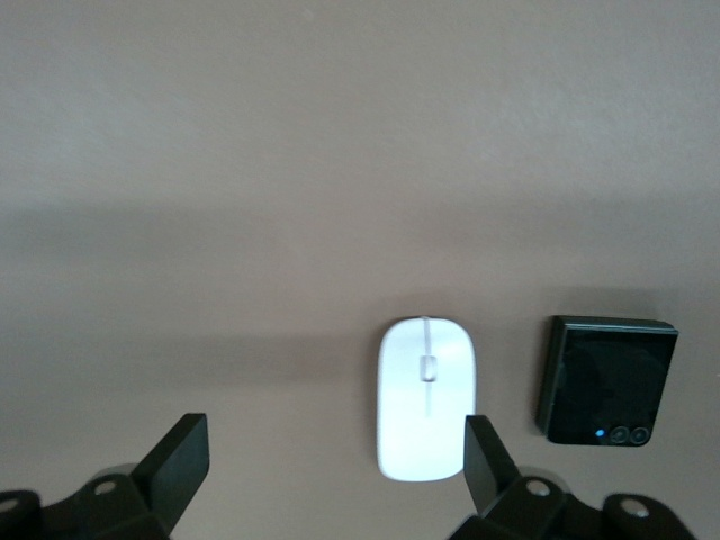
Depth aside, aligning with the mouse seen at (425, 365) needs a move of 1.8 inches right and 0.1 inches up.
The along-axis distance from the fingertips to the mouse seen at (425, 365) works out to 3.4 inches.
